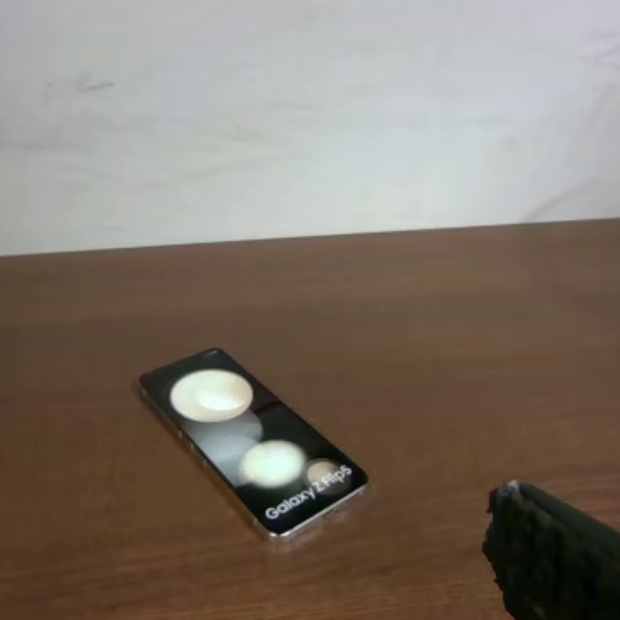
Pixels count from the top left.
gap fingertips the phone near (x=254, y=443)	0.252m
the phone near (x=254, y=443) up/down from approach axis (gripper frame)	0.151m down
